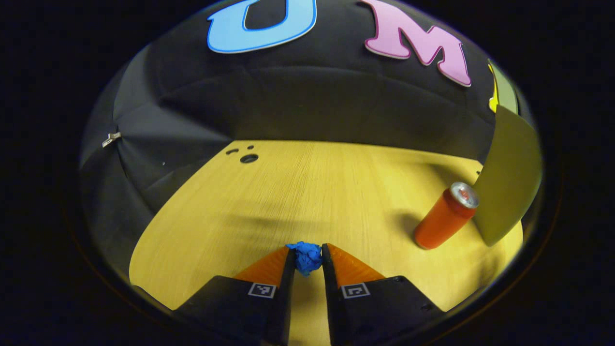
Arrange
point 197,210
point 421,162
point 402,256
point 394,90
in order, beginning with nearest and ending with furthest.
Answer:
point 402,256 < point 197,210 < point 394,90 < point 421,162

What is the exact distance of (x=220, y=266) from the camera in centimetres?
15.3

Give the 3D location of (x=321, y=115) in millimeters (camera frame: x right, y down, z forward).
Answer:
(37, -170, 377)

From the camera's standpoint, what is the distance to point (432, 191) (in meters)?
0.29

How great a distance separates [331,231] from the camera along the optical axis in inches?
8.53

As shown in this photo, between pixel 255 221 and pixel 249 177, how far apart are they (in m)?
0.13

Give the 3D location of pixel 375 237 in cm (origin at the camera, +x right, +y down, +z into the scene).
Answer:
(10.5, 11.2, 20.2)

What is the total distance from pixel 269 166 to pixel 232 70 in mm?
307

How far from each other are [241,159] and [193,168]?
265 millimetres

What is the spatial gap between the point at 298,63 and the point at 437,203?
41.2 centimetres

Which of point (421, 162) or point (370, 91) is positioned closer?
point (370, 91)

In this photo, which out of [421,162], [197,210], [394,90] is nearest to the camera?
[197,210]

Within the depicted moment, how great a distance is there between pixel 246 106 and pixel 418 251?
0.52 m

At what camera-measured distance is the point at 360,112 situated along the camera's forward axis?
0.36 m

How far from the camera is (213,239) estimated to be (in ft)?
0.63

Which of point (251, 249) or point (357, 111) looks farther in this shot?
point (357, 111)

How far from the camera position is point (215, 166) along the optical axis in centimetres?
36.6

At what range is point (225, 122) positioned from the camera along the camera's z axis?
396 millimetres

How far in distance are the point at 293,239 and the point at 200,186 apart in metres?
0.26

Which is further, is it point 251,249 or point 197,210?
point 197,210

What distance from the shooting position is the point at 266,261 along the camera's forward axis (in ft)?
0.34

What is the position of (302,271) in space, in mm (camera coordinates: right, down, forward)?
(-4, 98, 110)

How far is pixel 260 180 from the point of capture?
0.32 m
